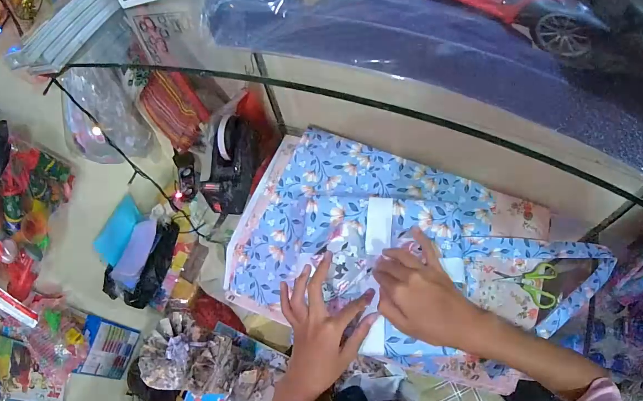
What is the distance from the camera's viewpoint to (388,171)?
578 millimetres

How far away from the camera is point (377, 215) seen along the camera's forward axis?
1.493 ft

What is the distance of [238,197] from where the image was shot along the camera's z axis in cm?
57.8

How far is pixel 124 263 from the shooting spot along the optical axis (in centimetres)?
100.4

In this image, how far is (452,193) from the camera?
53.9cm

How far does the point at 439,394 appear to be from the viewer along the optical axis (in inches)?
47.40

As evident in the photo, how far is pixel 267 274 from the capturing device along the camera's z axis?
0.532 metres

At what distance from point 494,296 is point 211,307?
3.732 feet

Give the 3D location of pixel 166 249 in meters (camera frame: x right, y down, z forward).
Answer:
(-0.519, 0.152, 1.035)

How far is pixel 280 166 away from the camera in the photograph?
612mm

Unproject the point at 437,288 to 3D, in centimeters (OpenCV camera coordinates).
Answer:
(11.7, 8.9, 32.2)

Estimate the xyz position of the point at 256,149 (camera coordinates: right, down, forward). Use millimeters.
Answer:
(-119, -94, 607)

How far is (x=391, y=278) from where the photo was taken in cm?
36.8

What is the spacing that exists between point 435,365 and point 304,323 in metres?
0.236
